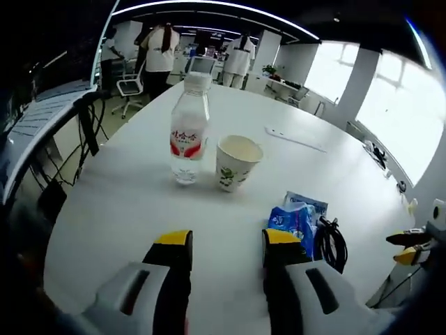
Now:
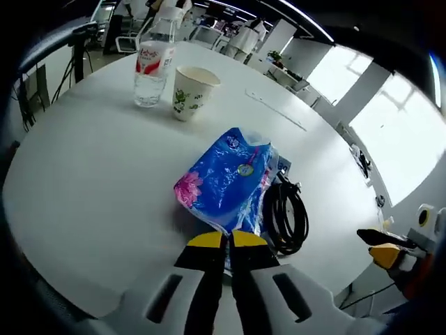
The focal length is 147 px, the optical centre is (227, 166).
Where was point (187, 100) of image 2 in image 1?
[235, 176]
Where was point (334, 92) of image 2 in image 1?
[333, 91]
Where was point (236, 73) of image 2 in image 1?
[248, 107]
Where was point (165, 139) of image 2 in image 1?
[223, 217]
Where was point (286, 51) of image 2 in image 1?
[277, 62]
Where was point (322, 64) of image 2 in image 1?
[315, 65]
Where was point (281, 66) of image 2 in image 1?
[279, 79]
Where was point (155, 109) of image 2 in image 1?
[199, 184]
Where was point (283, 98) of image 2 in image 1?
[298, 123]
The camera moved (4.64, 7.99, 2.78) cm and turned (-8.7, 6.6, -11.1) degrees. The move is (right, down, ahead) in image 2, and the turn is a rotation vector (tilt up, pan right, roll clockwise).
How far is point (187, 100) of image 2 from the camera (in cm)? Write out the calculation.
Same point in image 1: (235, 176)
Lens distortion: too large to triangulate
Depth by eye: about 19.8 cm
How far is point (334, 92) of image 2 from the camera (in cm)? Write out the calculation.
Same point in image 1: (333, 91)
Lens distortion: too large to triangulate
Depth by eye: about 246.3 cm
